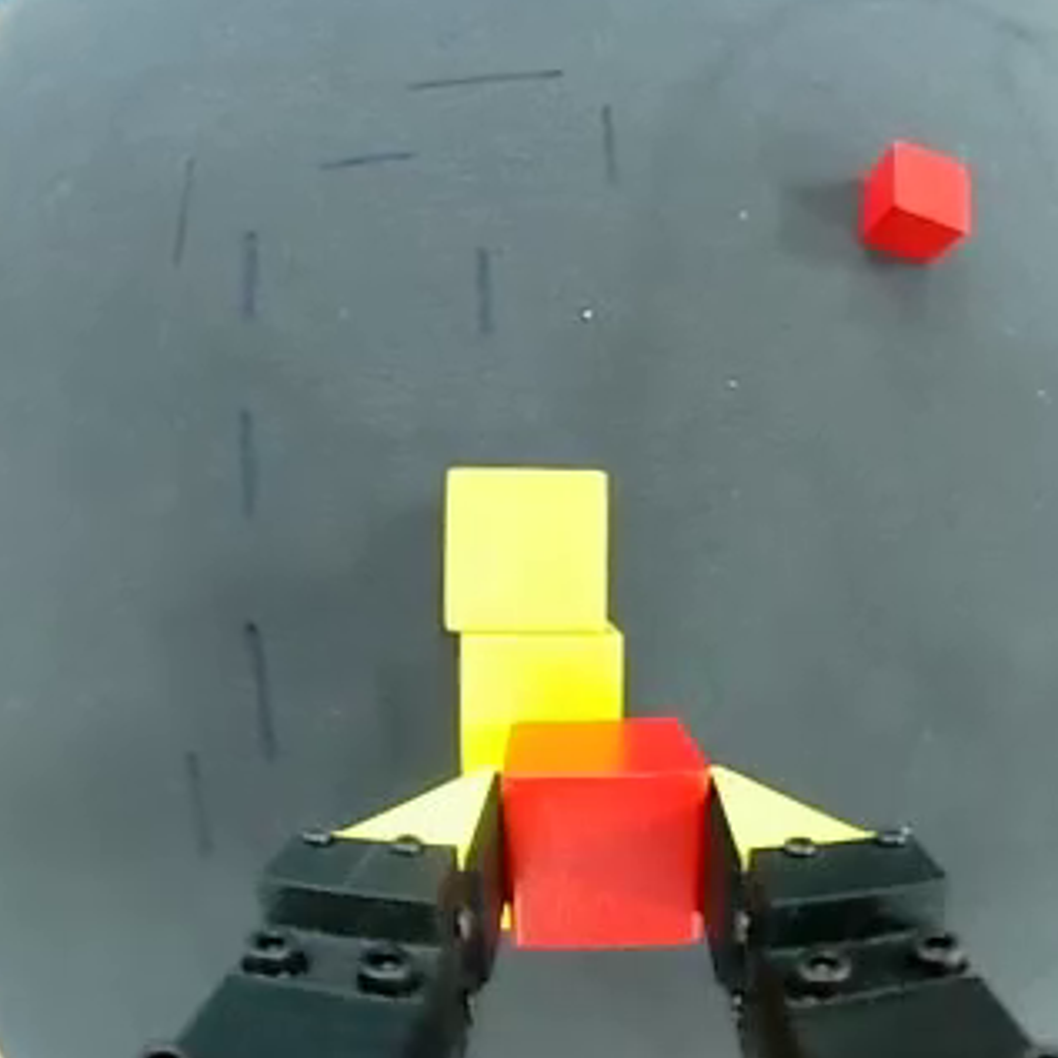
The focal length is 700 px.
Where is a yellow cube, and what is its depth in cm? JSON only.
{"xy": [522, 529], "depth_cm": 13.0}
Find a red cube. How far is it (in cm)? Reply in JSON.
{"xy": [916, 211], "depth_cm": 20.5}
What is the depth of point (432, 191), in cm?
22.4
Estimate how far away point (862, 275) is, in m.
0.234
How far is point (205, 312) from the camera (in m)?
0.214
